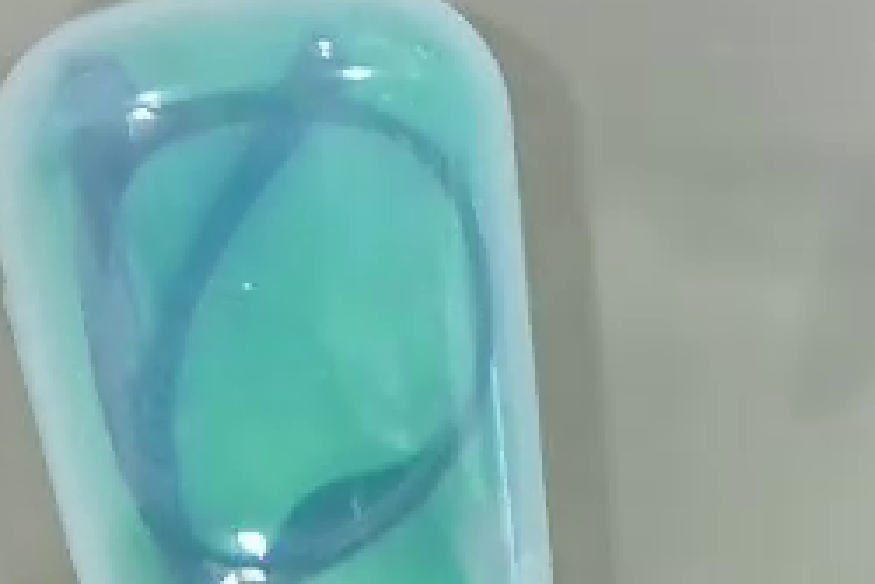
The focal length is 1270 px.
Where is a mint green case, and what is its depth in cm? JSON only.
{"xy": [246, 180], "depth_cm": 14.7}
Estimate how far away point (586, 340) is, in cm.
17.9
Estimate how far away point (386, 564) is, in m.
0.17
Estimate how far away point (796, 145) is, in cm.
17.4
